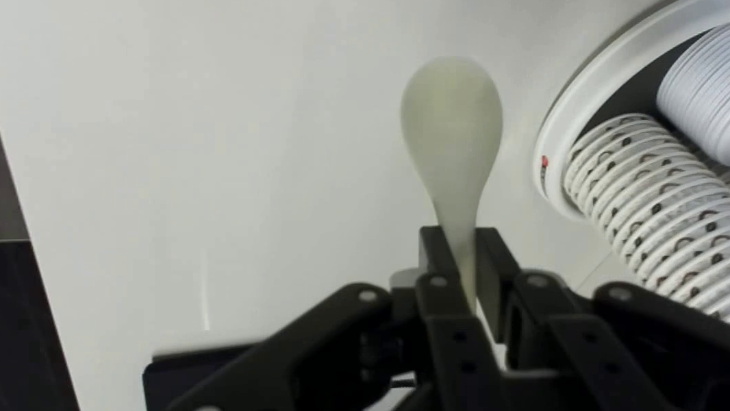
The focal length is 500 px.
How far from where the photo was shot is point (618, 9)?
34.5 cm

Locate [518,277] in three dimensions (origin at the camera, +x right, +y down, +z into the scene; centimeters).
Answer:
(4.0, 1.9, 12.9)

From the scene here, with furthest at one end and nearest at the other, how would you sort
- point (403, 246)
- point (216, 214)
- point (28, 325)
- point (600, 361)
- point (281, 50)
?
point (28, 325) → point (403, 246) → point (216, 214) → point (281, 50) → point (600, 361)

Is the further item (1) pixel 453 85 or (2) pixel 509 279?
(1) pixel 453 85

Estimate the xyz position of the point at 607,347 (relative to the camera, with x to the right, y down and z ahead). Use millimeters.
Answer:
(45, 27, 94)

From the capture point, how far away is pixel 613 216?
1.237 feet

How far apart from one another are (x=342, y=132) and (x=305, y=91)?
48mm

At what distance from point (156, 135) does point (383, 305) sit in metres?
0.252

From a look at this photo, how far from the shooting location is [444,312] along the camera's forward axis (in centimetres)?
11.0

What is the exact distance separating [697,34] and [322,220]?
30.7 cm

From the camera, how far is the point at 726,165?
0.371 meters

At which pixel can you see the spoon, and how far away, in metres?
(452,118), 0.173 metres

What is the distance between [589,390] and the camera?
0.084 meters

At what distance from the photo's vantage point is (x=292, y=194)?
1.296ft

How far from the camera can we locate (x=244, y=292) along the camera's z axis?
0.474 meters

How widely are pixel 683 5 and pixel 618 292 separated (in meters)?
0.309

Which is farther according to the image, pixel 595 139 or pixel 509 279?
pixel 595 139

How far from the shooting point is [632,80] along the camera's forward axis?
368mm
